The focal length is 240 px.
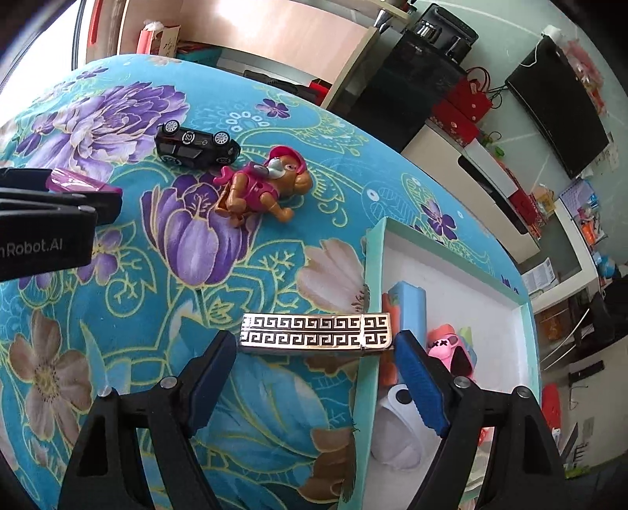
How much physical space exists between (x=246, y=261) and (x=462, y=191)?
4.616 feet

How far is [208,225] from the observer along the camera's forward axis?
6.02 inches

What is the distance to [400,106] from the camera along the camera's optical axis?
2.889ft

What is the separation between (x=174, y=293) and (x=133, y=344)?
1.55 inches

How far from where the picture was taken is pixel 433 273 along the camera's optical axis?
8.66 inches

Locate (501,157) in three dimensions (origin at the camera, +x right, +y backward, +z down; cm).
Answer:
(128.1, -112.4, -76.0)

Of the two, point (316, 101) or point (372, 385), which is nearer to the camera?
point (372, 385)

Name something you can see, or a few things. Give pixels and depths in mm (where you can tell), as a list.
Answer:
- blue block (410, 310): 137 mm
- white roll (397, 416)

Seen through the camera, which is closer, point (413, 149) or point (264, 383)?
point (264, 383)

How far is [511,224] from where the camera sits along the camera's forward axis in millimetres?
1154

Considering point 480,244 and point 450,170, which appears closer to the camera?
point 480,244

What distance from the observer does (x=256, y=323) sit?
124 mm

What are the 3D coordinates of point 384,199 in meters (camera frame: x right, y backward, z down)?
(0.075, -0.239, -0.074)

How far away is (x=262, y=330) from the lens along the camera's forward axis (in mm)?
121

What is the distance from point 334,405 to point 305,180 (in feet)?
0.506

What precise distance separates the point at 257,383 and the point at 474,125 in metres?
1.521

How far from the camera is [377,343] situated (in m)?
0.113

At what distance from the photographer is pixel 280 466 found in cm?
9.8
